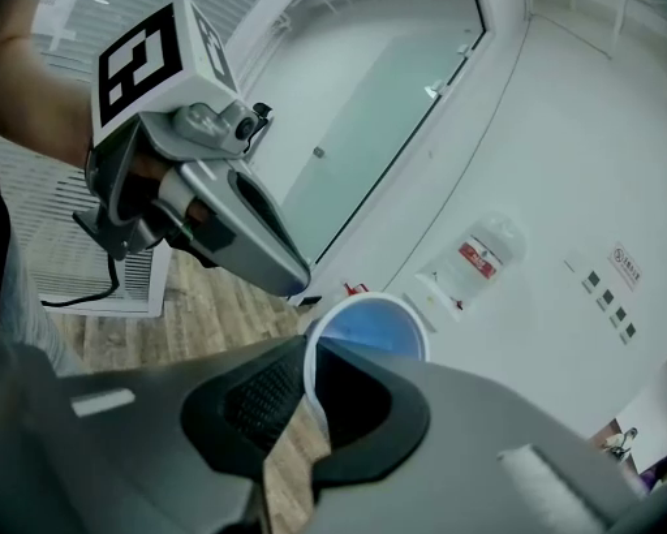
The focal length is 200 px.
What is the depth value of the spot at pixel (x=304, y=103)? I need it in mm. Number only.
1801

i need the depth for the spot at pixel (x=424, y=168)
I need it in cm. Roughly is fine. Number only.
110

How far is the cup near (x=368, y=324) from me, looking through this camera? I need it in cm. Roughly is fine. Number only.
14

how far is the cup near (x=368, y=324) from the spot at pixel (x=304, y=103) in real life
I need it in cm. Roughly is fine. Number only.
257

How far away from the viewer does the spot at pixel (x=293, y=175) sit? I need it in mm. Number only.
1831

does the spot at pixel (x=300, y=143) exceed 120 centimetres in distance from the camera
yes

